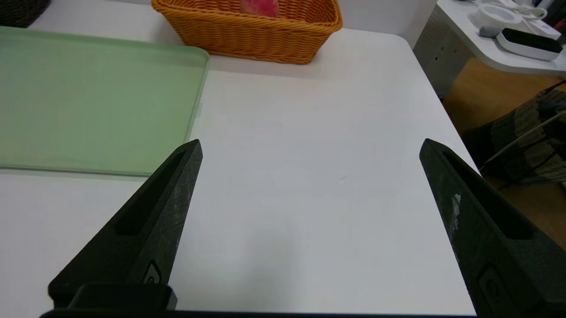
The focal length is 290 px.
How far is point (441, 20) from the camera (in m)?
0.869
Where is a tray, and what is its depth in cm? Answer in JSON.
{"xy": [88, 97], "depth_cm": 39.3}
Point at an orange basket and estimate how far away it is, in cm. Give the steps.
Position in the image: (252, 35)
Edges: (176, 32), (334, 32)
Size in pixels = 334 - 176 = 158 px
True size: about 25.3 cm
Depth = focal length * true size / size in pixels = 290 * 25.3 / 158 = 46.4 cm
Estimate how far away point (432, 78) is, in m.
1.006
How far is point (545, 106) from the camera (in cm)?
115.5
